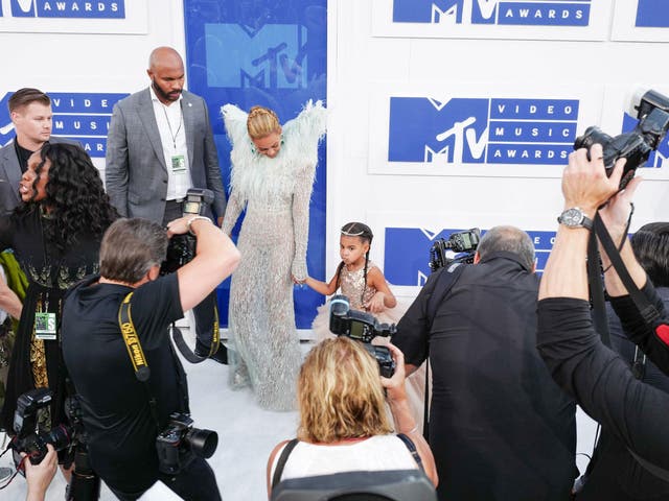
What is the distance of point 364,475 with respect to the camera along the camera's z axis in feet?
3.29

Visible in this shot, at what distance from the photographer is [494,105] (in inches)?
145

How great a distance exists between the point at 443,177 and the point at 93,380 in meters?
2.90

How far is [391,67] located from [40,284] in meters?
2.64

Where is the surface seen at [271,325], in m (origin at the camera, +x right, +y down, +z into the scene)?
(-0.39, 0.46, 3.25)

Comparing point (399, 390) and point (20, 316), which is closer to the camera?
point (399, 390)

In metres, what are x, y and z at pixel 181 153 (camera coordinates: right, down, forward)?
(-0.95, -0.60, 3.29)

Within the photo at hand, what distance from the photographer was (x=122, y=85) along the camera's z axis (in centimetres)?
371

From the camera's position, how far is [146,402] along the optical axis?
160cm

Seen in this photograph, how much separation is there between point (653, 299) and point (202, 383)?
9.66ft

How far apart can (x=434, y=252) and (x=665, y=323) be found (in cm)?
123

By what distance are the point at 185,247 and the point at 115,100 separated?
2461mm

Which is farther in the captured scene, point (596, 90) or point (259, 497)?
point (596, 90)

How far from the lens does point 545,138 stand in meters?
3.73

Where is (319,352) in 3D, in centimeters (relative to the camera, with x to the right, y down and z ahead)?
(-3, 23, 121)

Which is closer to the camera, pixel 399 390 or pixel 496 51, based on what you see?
pixel 399 390

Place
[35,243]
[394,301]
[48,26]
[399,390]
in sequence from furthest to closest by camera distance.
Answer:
[48,26] > [394,301] > [35,243] > [399,390]

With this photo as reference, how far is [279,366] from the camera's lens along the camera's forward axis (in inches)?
128

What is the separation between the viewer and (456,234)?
2.30m

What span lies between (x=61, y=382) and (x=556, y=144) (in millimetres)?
3363

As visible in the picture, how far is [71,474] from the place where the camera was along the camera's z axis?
202 cm

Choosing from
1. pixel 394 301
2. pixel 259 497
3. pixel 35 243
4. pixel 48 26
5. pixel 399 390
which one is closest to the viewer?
pixel 399 390

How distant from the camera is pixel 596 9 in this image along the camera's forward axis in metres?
3.52
